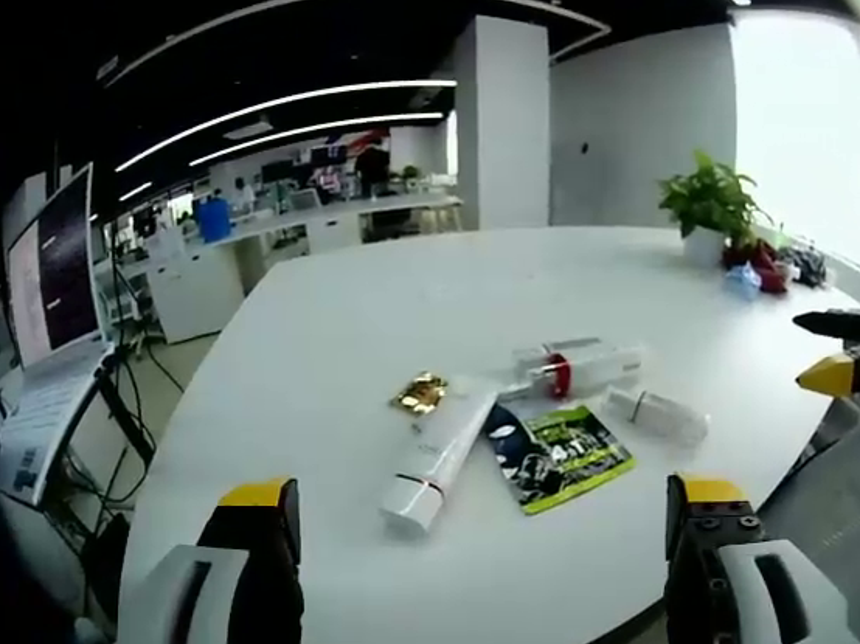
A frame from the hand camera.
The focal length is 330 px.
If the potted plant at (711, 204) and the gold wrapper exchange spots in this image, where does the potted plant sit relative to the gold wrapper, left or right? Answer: left
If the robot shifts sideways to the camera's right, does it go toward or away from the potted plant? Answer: toward
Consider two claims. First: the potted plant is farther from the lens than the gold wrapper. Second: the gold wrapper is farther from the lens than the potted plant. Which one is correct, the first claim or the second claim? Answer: the first claim
